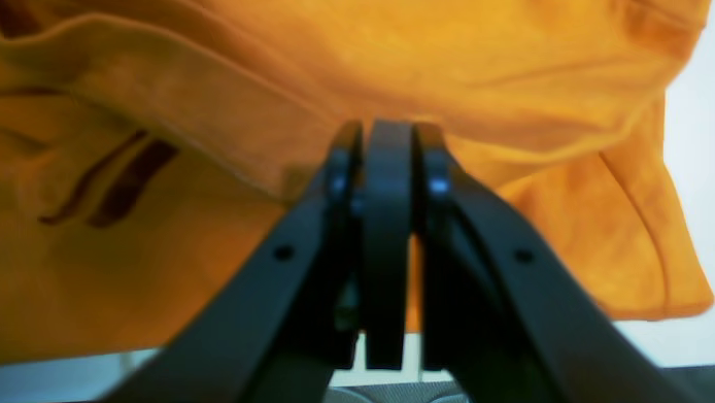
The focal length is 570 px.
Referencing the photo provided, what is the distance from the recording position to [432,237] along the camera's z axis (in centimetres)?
9.1

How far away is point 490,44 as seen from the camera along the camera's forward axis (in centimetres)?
16.6

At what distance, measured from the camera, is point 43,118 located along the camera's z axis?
0.562 ft

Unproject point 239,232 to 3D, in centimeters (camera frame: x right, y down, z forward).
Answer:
(-3.6, 1.0, 17.7)

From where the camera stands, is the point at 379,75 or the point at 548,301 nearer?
the point at 548,301

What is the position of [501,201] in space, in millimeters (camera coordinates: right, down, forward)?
(24, 0, 94)

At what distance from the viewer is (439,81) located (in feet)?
0.551

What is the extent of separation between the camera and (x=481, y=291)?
7.9cm

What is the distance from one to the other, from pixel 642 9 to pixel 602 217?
0.066m

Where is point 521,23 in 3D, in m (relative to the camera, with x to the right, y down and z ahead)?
(0.049, -0.053, 0.165)

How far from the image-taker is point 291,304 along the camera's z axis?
7.4 centimetres

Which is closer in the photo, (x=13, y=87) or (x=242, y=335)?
(x=242, y=335)

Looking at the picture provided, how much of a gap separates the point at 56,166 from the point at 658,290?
7.87 inches

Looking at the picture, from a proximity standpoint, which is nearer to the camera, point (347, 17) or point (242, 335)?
point (242, 335)

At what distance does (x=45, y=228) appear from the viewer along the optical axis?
0.574 feet

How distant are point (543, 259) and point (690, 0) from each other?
0.452 feet

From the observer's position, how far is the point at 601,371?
6.0 cm

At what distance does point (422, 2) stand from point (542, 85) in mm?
43

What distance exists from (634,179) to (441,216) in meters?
0.123

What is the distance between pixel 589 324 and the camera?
0.068 m

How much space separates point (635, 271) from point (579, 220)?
0.030 m
